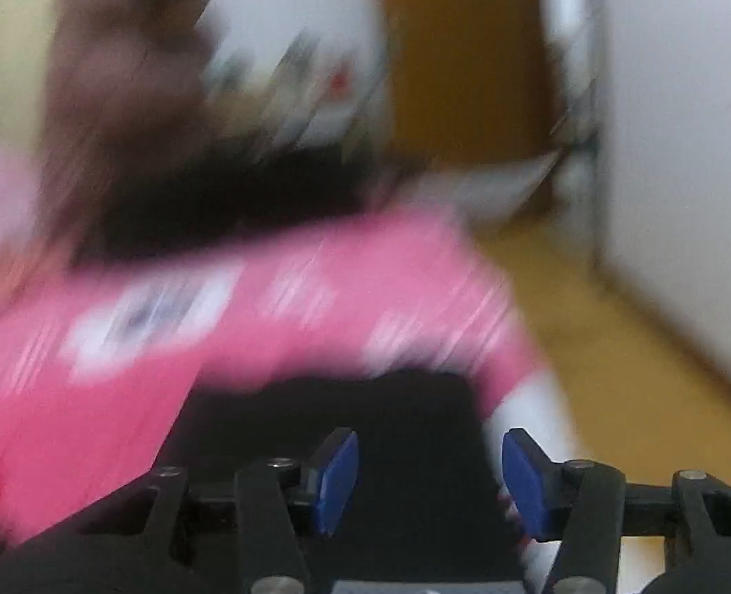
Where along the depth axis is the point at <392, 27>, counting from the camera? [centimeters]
180.7 cm
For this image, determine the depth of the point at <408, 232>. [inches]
29.7 in
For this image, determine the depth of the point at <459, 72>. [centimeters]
198.9 cm
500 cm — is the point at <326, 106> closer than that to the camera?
yes
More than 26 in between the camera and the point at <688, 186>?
yes
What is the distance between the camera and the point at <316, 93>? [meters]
1.970 m
